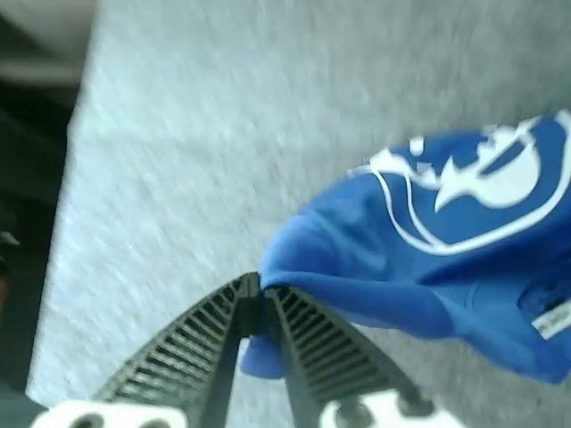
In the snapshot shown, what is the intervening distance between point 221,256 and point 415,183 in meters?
0.18

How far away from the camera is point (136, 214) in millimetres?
373

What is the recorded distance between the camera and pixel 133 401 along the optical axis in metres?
0.08

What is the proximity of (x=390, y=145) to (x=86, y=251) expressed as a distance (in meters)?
0.30

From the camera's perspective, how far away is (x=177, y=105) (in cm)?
36.4

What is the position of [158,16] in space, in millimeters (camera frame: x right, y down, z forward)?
(-118, -187, 380)

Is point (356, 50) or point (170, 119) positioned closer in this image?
point (356, 50)

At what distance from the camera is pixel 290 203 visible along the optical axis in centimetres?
31.5

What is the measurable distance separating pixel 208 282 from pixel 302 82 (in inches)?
7.11

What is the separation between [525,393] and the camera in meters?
0.25

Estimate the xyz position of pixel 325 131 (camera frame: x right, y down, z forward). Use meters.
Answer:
(0.032, -0.064, 0.308)

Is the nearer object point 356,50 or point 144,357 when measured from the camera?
point 144,357

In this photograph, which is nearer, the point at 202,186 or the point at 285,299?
the point at 285,299

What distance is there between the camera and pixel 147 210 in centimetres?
36.9

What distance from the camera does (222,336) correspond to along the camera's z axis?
101 mm

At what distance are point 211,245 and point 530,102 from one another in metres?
0.25

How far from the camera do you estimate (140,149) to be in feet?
1.24

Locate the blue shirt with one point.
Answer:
(428, 259)
